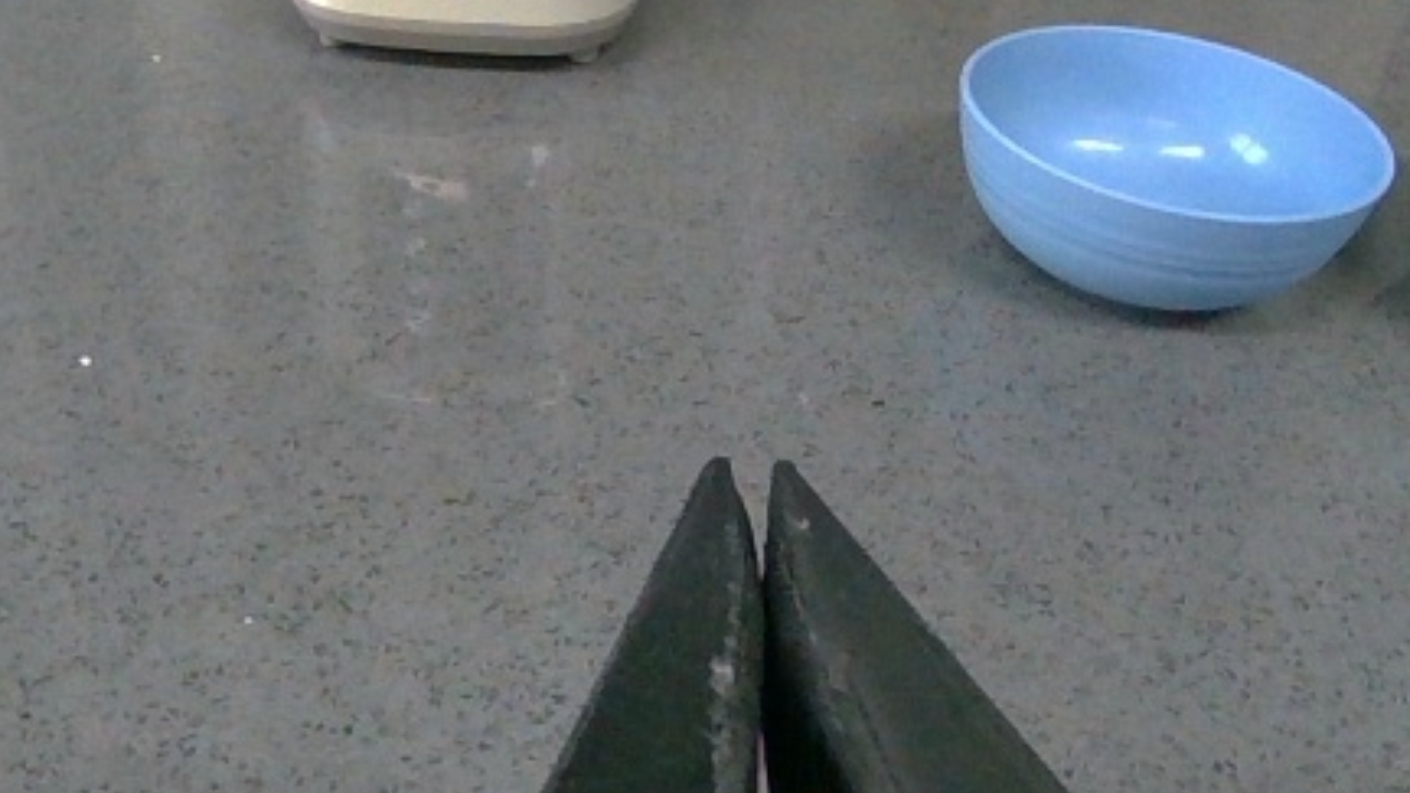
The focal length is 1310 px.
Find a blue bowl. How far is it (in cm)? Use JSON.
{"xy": [1166, 168], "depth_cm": 46.4}
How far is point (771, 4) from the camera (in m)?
0.628
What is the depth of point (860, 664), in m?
0.076
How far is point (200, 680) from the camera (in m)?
0.281
